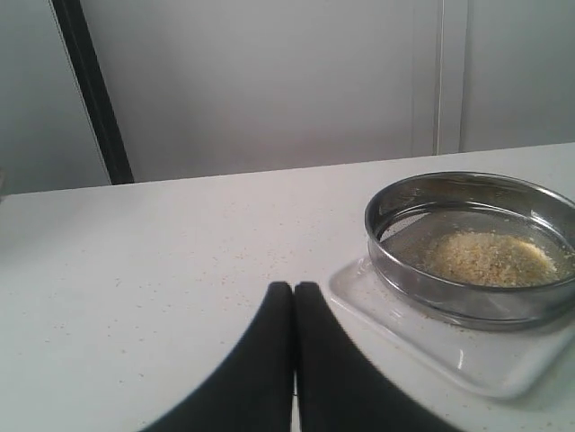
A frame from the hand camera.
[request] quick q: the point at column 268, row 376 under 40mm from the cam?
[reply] No.
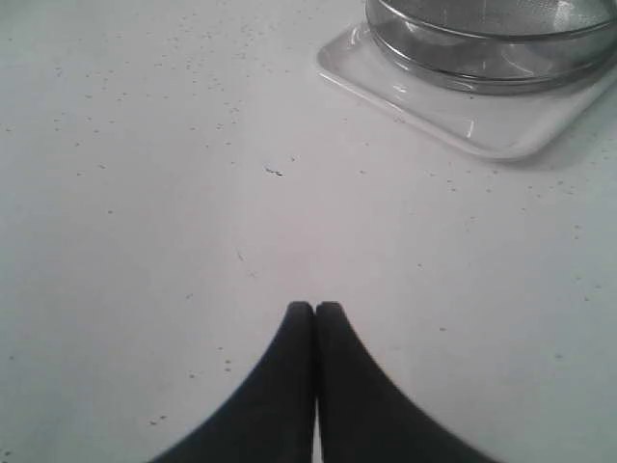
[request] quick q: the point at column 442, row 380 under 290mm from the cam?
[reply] Yes.
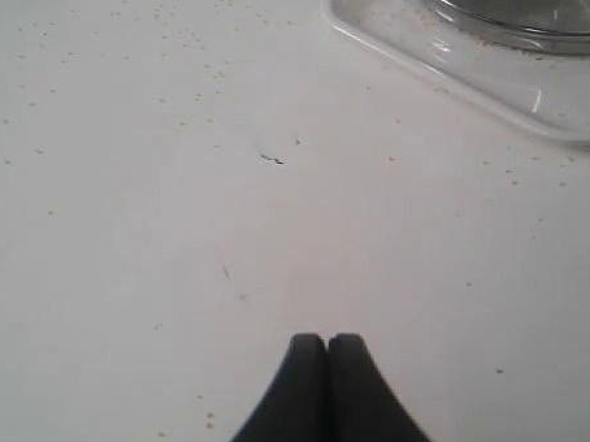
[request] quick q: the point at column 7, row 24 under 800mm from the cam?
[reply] Yes.
